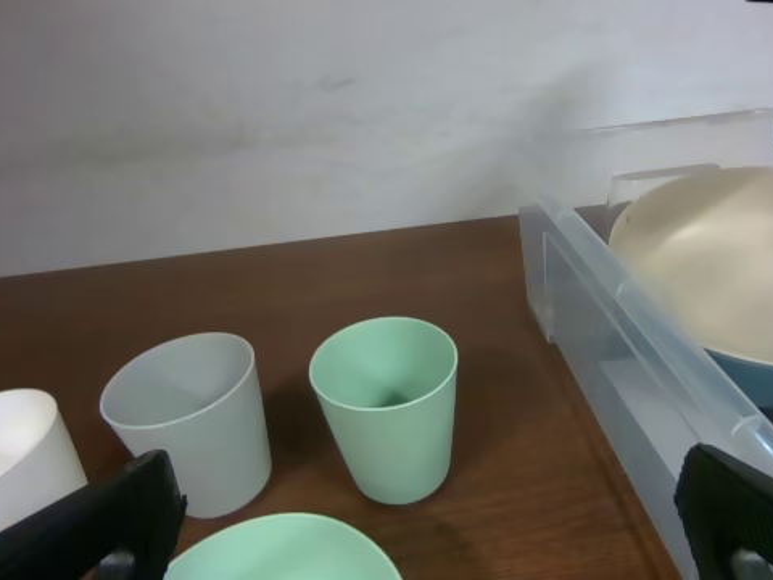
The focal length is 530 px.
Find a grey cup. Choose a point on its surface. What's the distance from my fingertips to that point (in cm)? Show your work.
Where the fingertips would meet: pixel (430, 476), depth ≈ 9.5 cm
Grey cup: pixel (187, 422), depth ≈ 24.4 cm
Forward = object depth - fingertip depth = 24.4 - 9.5 = 14.9 cm
Right of the fingertips ≈ -11.6 cm
Down from the fingertips ≈ 2.8 cm
Straight-line distance = √(forward² + right² + down²) = √(14.9² + (-11.6)² + 2.8²) = 19.1 cm
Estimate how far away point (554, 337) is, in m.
0.399
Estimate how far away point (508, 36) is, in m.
0.543
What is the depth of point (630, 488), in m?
0.288
